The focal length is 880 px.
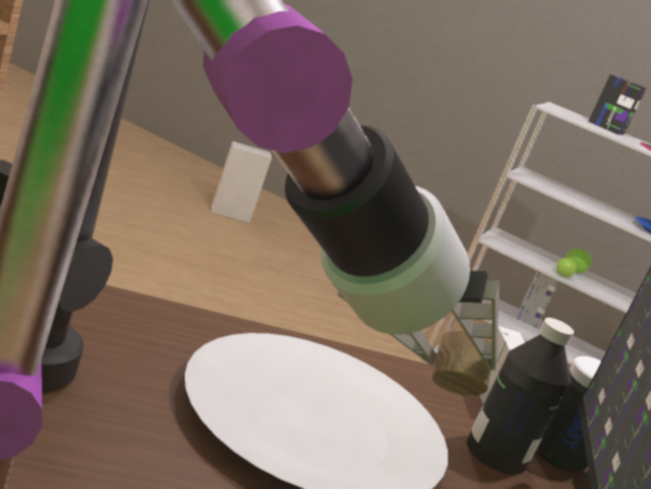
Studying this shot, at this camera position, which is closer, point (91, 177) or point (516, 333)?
point (91, 177)

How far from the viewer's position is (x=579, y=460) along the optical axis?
0.924 m

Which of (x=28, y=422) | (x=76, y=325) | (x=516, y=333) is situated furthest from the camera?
(x=516, y=333)

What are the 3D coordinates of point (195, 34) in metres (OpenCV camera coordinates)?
(-0.060, -0.096, 0.402)

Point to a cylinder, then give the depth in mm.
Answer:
(460,366), 592 mm

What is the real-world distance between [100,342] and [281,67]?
54.2 centimetres

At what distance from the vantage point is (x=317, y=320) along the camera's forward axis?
9.332 feet

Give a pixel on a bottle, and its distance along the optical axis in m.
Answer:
(523,400), 0.857 m

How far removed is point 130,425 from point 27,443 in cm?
24.3

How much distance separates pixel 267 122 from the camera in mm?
381

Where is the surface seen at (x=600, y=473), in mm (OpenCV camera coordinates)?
(227, 188, 721)

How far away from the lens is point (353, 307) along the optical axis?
0.509 metres

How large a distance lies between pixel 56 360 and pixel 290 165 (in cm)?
39.5

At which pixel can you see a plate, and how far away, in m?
[314,415], 0.853 m

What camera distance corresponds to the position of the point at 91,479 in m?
0.665

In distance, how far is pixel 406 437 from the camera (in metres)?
0.863

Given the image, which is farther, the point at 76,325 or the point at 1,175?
the point at 76,325

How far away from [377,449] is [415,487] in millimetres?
69

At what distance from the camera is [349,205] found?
0.435 meters

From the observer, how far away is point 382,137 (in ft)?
1.487
